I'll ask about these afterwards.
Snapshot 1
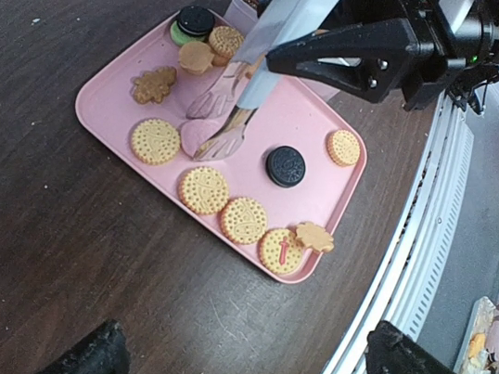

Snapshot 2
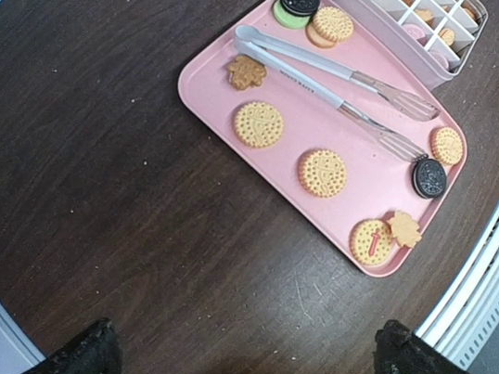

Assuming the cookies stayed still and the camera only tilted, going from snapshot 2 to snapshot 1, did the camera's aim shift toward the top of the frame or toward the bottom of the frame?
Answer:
toward the top of the frame
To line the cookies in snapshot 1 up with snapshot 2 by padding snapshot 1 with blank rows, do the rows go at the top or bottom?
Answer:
bottom
